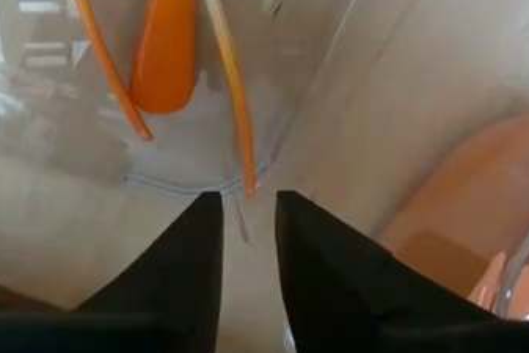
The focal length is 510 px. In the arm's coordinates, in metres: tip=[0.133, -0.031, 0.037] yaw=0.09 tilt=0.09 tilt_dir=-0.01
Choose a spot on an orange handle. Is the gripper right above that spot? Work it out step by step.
Orange handle: at (165, 71)
Going straight down, the gripper lands at: (217, 127)
Gap right in the image ≈ -0.016 m
Gap up in the image ≈ 0.020 m
Image right, in the arm's axes = (cos(yaw), sin(yaw)) = (cos(0.09), sin(0.09)) = (0.996, 0.090)
Image up, in the arm's axes = (-sin(yaw), cos(yaw)) = (-0.090, 0.996)
Move = gap right × image right + gap up × image up = -0.016 × (0.996, 0.090) + 0.020 × (-0.090, 0.996) = (-0.018, 0.018) m
New position = tip + move = (0.133, -0.031) + (-0.018, 0.018) = (0.115, -0.013) m
Length of the move = √((-0.018)² + 0.018²) = 0.025 m
Lined up (within 0.02 m)? 0.025 ≥ 0.02, so no
